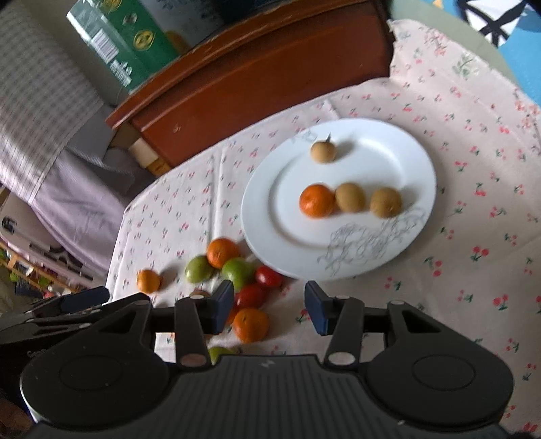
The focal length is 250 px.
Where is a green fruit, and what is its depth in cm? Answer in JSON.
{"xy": [198, 272], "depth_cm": 25.4}
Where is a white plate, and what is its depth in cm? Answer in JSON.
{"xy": [378, 154], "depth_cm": 24.3}
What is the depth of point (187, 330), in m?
0.071
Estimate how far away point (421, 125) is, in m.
0.242
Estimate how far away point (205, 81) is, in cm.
31.9
